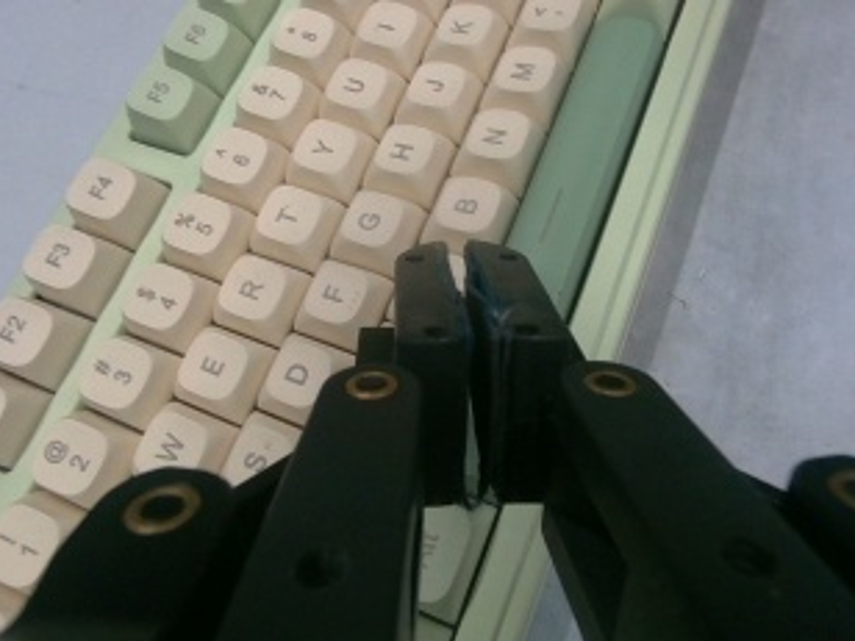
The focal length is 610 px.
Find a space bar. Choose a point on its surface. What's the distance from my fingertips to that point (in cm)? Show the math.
Where the fingertips would meet: at (452, 307), depth ~ 10.8 cm
Space bar: at (581, 162), depth ~ 13.1 cm
Ahead = object depth - fingertip depth = 13.1 - 10.8 = 2.3 cm
Right of the fingertips ~ 2.9 cm
Down from the fingertips ~ -3.3 cm
Distance = sqrt(ahead**2 + right**2 + down**2) = sqrt(2.3**2 + 2.9**2 + (-3.3)**2) = 5.0 cm
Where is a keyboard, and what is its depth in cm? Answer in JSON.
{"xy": [340, 131], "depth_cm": 14.2}
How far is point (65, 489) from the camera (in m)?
0.12
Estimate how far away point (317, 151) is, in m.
0.14
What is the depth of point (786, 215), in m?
0.15
